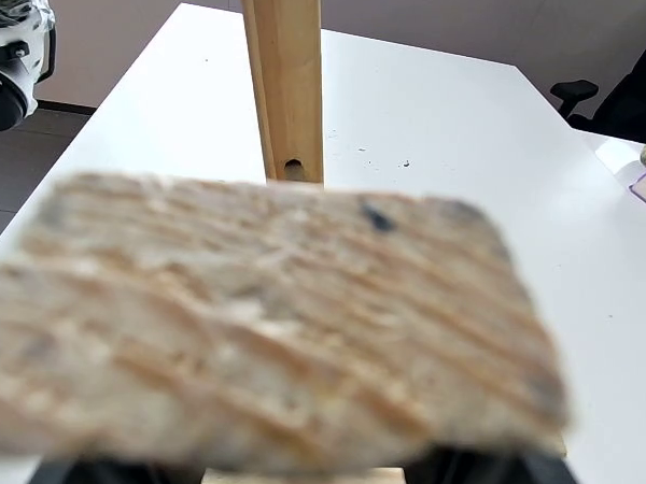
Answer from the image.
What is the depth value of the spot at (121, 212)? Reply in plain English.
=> Looking through the camera, the spot at (121, 212) is about 7.1 cm away.
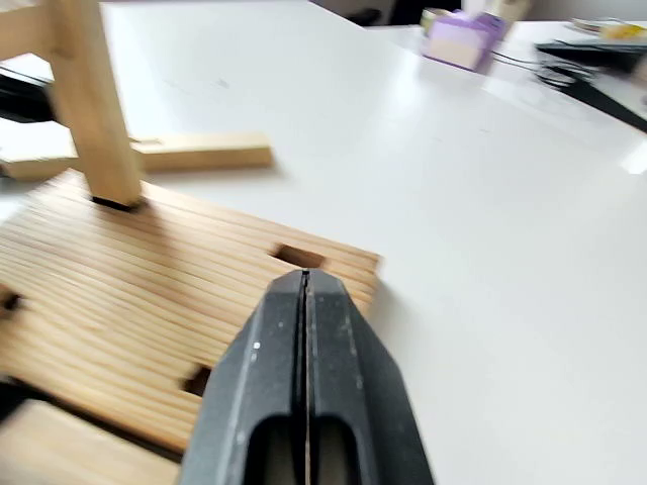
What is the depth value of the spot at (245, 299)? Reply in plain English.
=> Looking through the camera, the spot at (245, 299) is about 16.3 cm away.
